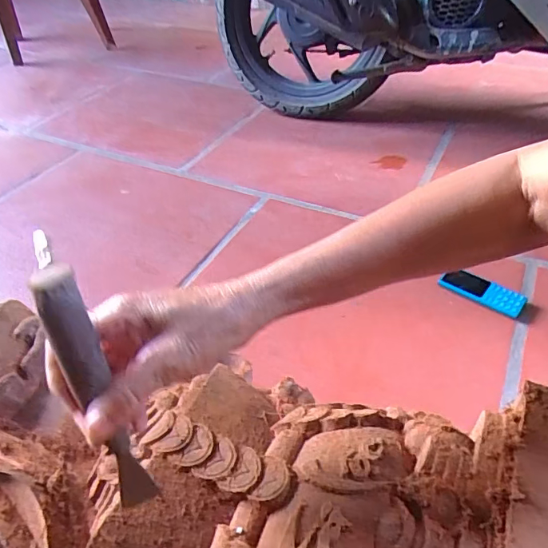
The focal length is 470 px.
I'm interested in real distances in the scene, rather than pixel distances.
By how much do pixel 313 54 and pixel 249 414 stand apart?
1.172 m

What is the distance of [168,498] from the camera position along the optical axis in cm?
34.0

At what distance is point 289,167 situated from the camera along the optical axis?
3.646ft

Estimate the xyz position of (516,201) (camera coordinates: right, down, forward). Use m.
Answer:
(0.166, -0.049, 0.322)

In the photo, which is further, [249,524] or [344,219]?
[344,219]

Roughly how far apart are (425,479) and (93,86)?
1.569 meters

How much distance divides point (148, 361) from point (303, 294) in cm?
10.8

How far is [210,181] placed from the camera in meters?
1.054

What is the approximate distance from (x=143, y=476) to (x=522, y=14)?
1.193 m

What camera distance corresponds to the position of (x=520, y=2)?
101.1 centimetres

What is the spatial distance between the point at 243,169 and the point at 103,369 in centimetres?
87.4

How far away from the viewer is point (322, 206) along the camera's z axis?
97.7cm

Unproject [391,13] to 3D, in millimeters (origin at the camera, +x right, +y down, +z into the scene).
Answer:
(247, -550, 994)

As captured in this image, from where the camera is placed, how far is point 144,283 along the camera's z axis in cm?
82.5

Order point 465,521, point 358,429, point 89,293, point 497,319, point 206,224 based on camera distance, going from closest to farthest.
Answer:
point 465,521
point 358,429
point 497,319
point 89,293
point 206,224

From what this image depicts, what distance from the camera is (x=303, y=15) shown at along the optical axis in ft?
3.535

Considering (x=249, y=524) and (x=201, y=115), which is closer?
(x=249, y=524)

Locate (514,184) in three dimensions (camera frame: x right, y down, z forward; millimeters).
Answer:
(165, -61, 323)

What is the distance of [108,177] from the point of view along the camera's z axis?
42.32 inches

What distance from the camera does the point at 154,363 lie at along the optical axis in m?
0.273

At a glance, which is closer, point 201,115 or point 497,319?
point 497,319

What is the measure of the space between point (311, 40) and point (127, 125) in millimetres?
548

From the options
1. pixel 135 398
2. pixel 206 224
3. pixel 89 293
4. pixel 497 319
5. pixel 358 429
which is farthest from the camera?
pixel 206 224
